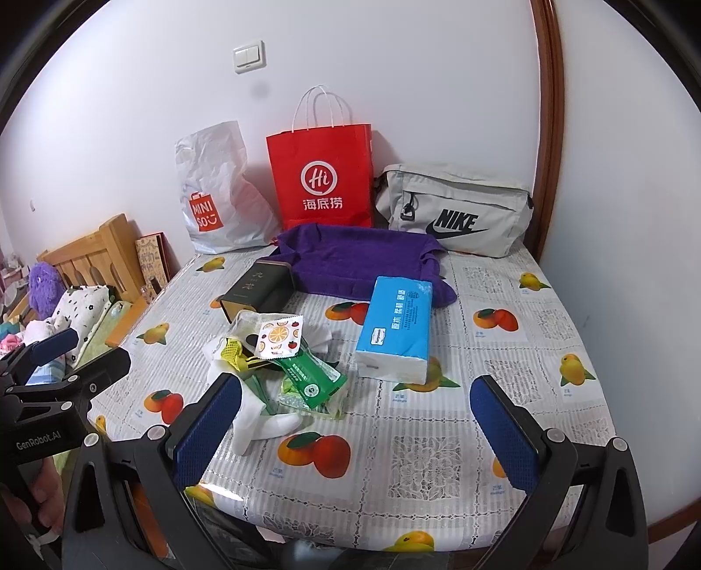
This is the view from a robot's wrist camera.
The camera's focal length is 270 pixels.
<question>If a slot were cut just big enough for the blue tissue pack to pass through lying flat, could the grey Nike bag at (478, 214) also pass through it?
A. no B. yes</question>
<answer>A.</answer>
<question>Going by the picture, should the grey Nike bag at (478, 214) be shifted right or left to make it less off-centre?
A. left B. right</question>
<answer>A.</answer>
